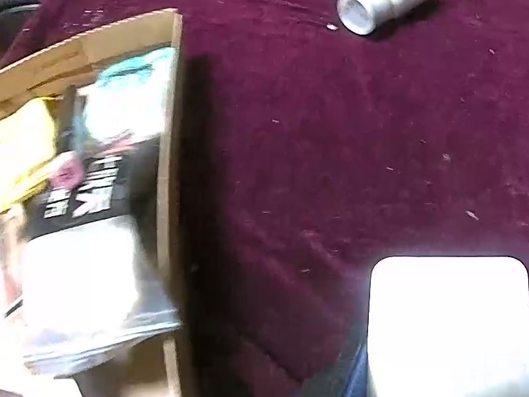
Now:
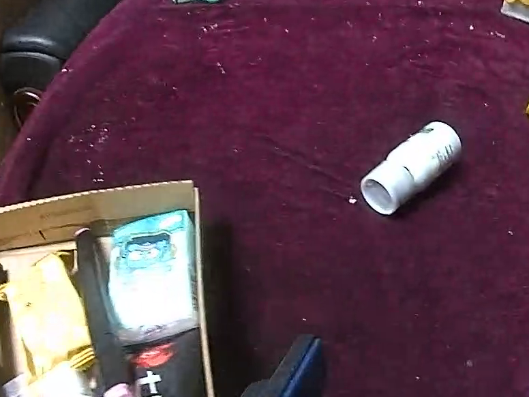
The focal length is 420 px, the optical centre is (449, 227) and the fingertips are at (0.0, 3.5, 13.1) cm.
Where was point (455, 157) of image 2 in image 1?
out of view
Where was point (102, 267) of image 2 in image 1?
[81, 102]
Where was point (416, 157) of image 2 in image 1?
out of view
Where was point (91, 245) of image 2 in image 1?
[75, 91]
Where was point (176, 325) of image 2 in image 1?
[144, 136]
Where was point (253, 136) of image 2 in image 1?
out of view
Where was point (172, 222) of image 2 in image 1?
[155, 55]
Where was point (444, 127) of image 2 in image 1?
out of view
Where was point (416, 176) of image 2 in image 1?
[394, 1]
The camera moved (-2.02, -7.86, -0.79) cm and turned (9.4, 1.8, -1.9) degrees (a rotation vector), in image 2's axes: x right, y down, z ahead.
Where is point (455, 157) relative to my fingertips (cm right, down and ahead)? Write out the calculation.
Same point in image 1: out of view, so can't triangulate
Estimated depth ~ 30.6 cm
Right of the camera = (x - centre x) * depth / focal length = (455 - 449) * 30.6 / 420 = 0.4 cm
Down from the camera = (y - centre y) * depth / focal length = (157 - 227) * 30.6 / 420 = -5.1 cm
From the fingertips = (right, down, depth) - fingertips = (0.4, -5.1, 30.6) - (0.0, 3.5, 13.1) = (0.4, -8.6, 17.5) cm
Between the fingers? no
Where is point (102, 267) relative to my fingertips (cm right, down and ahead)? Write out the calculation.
Same point in image 1: (81, 102)
Lens distortion: too large to triangulate
Estimated depth ~ 17.8 cm
Right of the camera ~ -19.7 cm
Down from the camera ~ 2.3 cm
From the fingertips = (right, down, depth) - fingertips = (-19.7, 2.3, 17.8) - (0.0, 3.5, 13.1) = (-19.7, -1.2, 4.7) cm
Between the fingers? no
